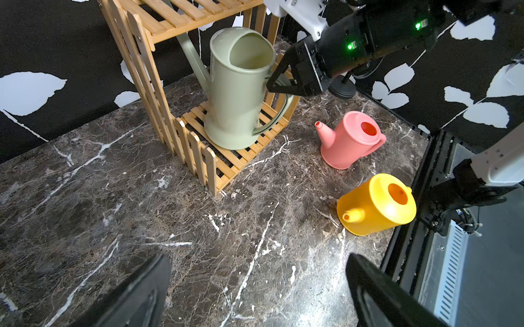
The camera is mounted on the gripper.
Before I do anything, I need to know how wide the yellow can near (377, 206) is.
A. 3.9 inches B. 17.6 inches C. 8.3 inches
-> A.
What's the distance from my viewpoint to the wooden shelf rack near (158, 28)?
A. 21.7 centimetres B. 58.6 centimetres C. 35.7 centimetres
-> A.
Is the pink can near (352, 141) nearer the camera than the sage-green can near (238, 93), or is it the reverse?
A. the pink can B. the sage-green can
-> B.
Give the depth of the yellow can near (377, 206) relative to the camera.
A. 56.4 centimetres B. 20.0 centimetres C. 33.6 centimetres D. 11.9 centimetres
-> C.
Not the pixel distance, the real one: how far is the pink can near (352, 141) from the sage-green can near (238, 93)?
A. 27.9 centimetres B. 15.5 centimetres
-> A.
